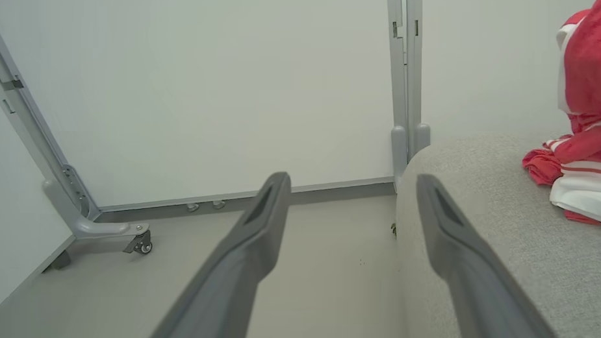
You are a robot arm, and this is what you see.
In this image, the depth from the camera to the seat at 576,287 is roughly 22.6 cm.
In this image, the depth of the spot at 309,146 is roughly 90.0 cm.
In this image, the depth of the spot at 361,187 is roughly 102.6 cm.
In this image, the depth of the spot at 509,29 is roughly 67.9 cm.
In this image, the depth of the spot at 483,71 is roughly 73.4 cm.
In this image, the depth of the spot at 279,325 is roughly 66.7 cm.
